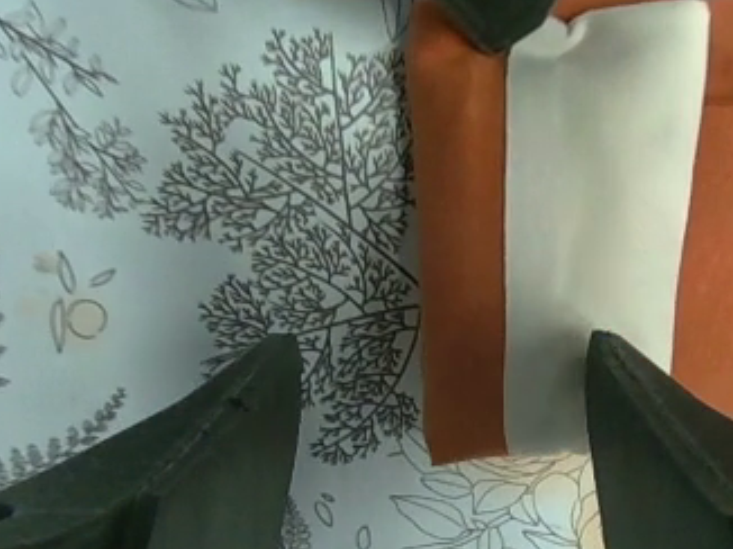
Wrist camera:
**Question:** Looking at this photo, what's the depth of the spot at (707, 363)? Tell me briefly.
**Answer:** The spot at (707, 363) lies at roughly 175 mm from the camera.

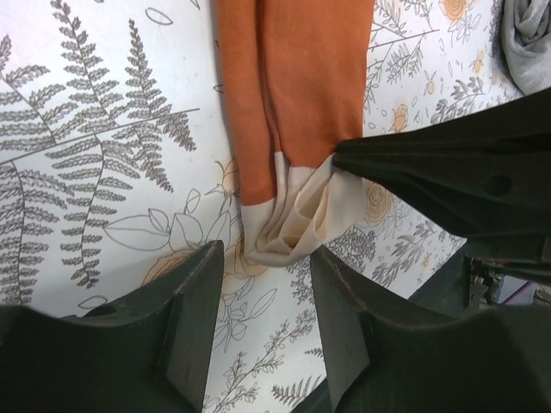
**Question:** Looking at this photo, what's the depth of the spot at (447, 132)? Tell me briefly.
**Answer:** The spot at (447, 132) lies at roughly 138 mm from the camera.

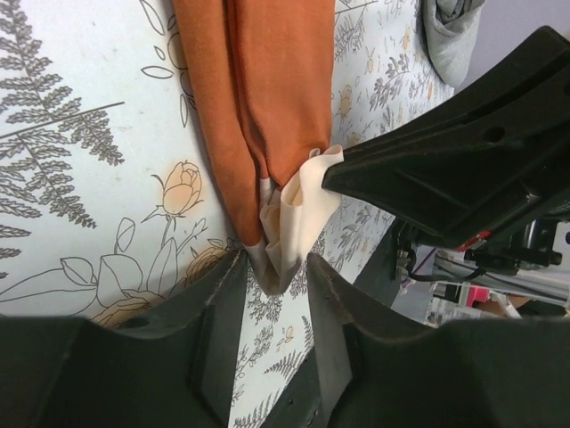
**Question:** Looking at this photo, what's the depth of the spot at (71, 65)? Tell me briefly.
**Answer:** The spot at (71, 65) lies at roughly 83 mm from the camera.

